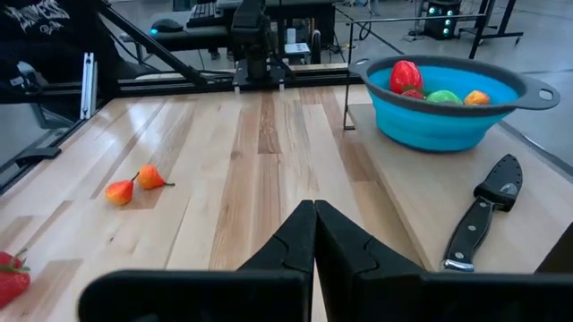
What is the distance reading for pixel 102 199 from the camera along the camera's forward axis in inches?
15.61

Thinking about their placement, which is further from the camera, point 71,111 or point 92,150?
point 71,111

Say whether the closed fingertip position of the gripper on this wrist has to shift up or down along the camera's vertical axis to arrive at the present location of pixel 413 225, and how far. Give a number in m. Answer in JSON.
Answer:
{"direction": "down", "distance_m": 0.042}

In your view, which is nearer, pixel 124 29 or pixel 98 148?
pixel 98 148

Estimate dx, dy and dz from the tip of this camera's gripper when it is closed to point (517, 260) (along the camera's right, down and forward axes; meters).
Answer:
(0.180, 0.063, 0.130)

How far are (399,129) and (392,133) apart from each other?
0.016 m

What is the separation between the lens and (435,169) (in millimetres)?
344

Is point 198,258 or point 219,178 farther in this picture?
point 219,178

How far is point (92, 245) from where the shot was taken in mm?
332

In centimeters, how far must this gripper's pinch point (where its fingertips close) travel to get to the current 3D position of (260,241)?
23.3

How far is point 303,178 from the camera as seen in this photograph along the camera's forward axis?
0.418 metres

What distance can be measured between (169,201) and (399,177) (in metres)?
0.294

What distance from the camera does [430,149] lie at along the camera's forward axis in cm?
36.3

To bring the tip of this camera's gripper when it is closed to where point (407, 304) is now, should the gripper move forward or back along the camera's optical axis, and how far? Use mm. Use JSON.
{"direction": "back", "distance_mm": 70}

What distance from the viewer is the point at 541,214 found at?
28.0 centimetres

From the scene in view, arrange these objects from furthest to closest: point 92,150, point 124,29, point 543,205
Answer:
point 124,29, point 92,150, point 543,205

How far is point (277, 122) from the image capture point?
0.564 meters

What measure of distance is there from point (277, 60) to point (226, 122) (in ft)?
0.808

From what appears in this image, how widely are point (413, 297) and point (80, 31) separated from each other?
799 millimetres

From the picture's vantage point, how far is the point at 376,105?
15.14 inches

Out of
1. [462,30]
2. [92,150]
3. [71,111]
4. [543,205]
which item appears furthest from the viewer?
[462,30]

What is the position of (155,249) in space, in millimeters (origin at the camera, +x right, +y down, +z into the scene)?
(-147, 97, 325)

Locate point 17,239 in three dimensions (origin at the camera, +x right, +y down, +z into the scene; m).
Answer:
(-0.320, 0.091, 0.344)

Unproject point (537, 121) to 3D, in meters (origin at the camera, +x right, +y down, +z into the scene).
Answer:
(1.894, -0.314, 2.183)

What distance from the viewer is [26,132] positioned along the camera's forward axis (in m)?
2.173

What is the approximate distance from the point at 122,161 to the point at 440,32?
184.43 inches

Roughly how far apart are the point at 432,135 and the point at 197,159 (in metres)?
0.342
